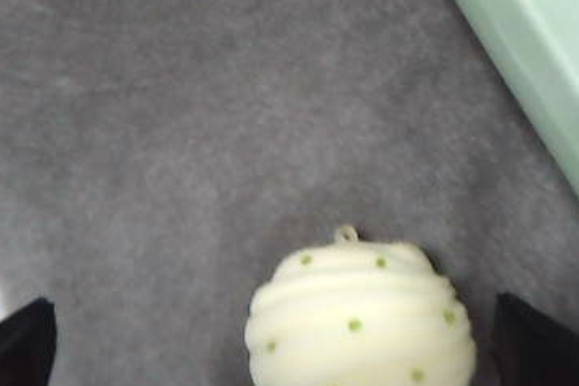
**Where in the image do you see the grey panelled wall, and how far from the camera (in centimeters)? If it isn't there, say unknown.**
unknown

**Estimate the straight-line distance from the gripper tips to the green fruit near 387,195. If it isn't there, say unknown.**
unknown

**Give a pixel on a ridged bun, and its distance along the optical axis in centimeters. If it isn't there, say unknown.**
362,346, 16.9 cm

